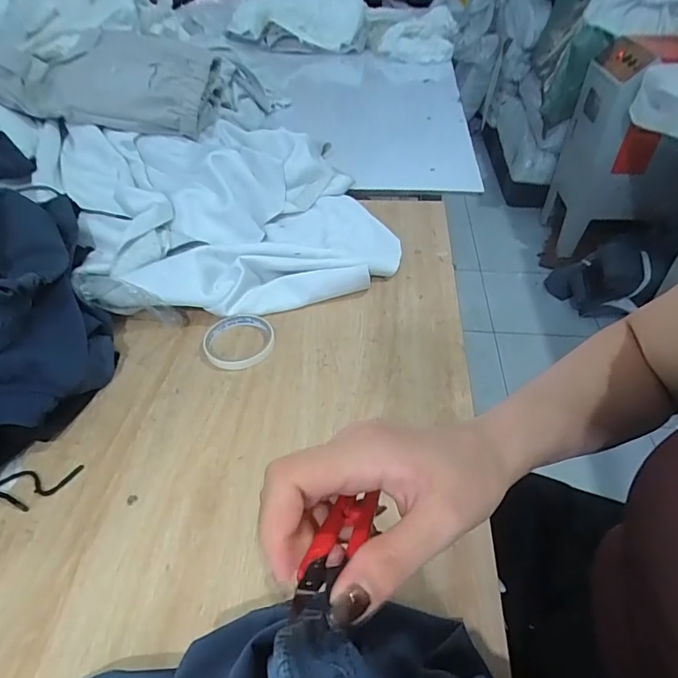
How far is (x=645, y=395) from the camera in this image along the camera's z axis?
1.069 ft

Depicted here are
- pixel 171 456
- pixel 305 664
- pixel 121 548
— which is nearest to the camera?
pixel 305 664

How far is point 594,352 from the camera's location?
1.111 ft

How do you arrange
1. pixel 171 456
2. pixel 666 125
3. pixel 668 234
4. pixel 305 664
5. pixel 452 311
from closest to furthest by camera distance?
pixel 305 664 < pixel 171 456 < pixel 452 311 < pixel 666 125 < pixel 668 234

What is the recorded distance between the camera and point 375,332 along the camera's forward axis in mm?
605

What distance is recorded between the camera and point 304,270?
2.143 ft

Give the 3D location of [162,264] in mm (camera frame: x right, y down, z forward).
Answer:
(-241, -102, 631)

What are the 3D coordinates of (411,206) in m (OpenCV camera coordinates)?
(0.132, -0.242, 0.844)

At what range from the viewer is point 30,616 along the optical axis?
37.6cm

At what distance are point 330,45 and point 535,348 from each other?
1262 mm

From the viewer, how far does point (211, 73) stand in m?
0.820

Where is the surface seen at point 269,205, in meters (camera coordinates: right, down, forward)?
(-0.120, -0.229, 0.795)

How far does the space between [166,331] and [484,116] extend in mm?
2536

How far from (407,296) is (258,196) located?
0.323m

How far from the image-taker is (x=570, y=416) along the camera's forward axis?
27.6 cm

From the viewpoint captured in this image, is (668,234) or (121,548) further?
(668,234)

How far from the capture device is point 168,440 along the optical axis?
495 mm

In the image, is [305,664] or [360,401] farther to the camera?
[360,401]

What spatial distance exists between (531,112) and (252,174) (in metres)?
1.646

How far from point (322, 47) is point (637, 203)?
1.256 m

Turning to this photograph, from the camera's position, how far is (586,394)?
0.297 m

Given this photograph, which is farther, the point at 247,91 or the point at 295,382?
the point at 247,91

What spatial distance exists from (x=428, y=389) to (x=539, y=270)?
5.493ft
